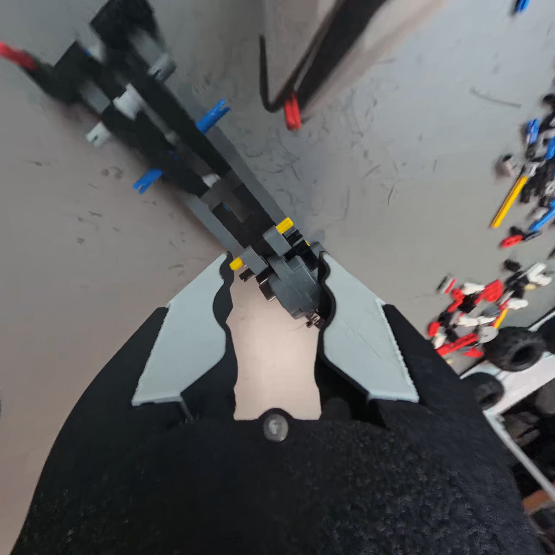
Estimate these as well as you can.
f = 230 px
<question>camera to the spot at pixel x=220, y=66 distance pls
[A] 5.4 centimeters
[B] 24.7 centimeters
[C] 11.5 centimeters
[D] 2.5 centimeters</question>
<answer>[C] 11.5 centimeters</answer>
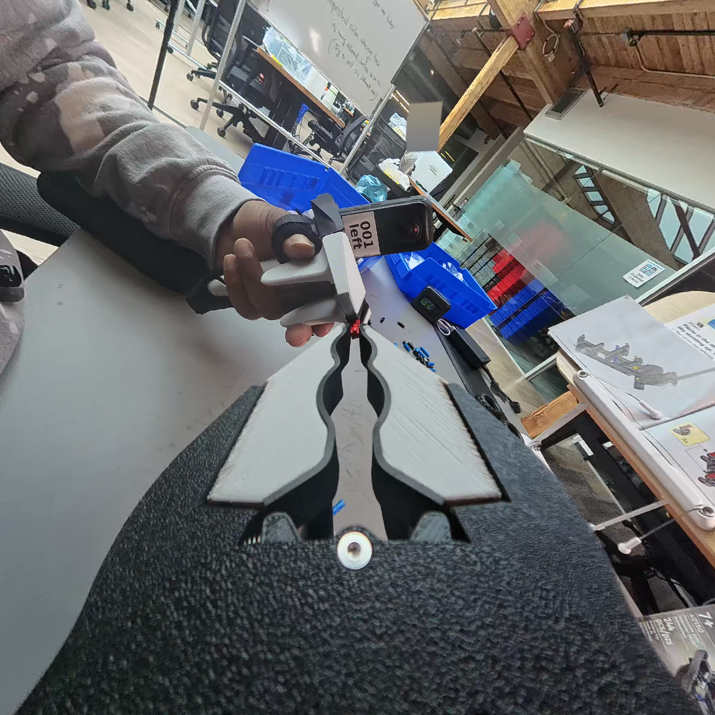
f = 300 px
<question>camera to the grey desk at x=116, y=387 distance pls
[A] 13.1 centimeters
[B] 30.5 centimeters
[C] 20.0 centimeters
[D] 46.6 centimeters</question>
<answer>[C] 20.0 centimeters</answer>
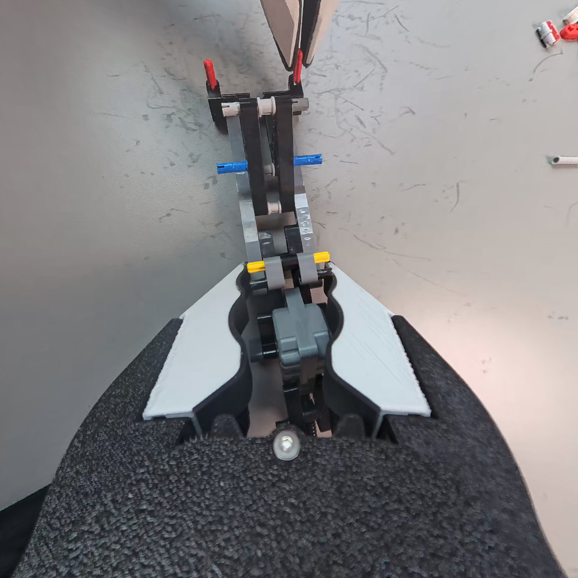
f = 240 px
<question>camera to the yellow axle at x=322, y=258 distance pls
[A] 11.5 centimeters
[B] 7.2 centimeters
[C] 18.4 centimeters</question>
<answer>[A] 11.5 centimeters</answer>
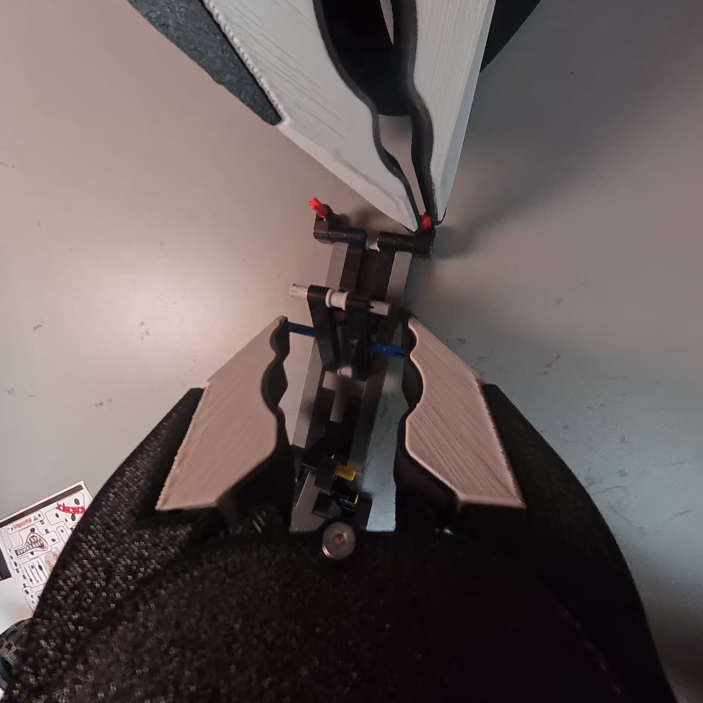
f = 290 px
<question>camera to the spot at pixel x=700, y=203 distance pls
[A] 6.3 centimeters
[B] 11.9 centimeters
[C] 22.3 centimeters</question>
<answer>[B] 11.9 centimeters</answer>
